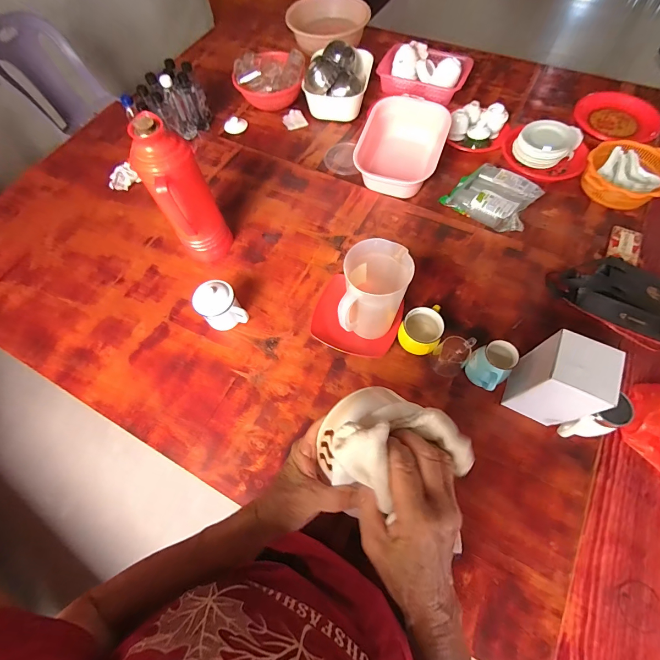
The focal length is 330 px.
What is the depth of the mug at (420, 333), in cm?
77.6
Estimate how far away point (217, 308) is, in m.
0.76
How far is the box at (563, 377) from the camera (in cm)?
64.2
